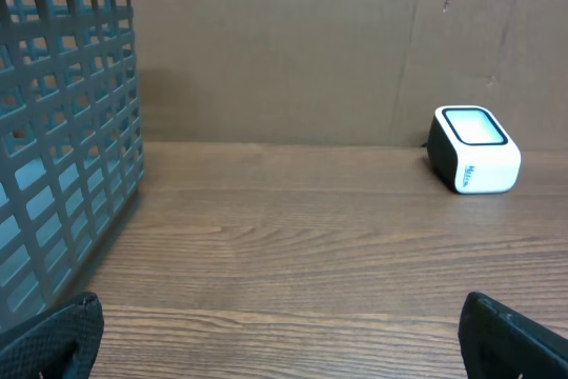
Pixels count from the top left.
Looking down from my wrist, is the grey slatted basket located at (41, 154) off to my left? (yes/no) Yes
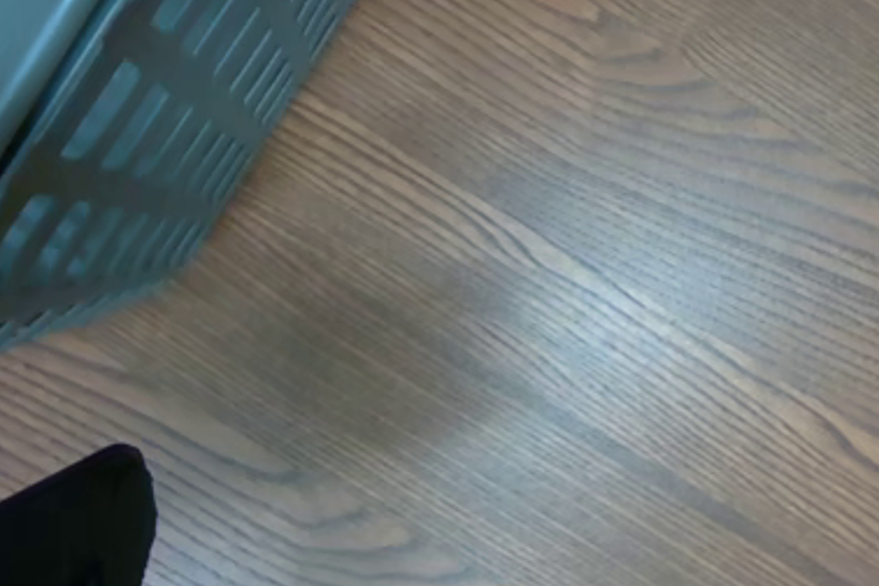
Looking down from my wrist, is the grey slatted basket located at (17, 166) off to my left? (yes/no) Yes
